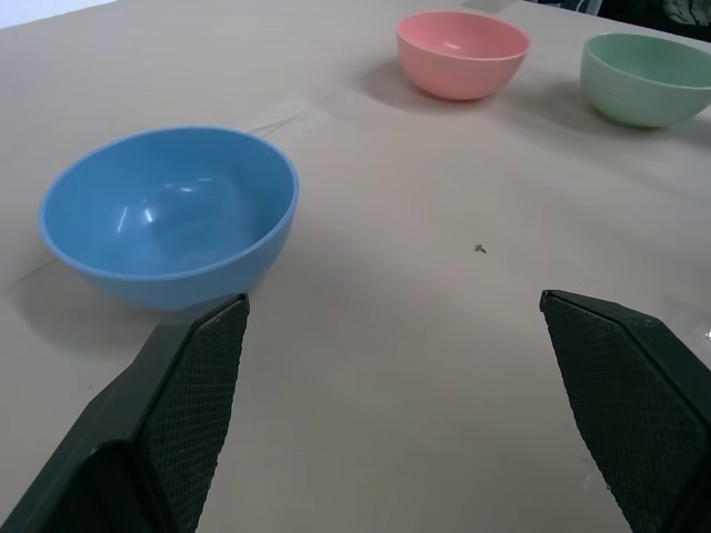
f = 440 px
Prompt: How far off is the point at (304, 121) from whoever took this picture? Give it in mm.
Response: About 405 millimetres

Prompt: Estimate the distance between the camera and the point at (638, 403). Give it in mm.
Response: About 69 millimetres

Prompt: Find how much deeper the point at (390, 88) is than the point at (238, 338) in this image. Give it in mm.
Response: About 362 millimetres

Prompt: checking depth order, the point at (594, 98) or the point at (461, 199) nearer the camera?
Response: The point at (461, 199)

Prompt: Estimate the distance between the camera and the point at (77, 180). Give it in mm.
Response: About 254 millimetres

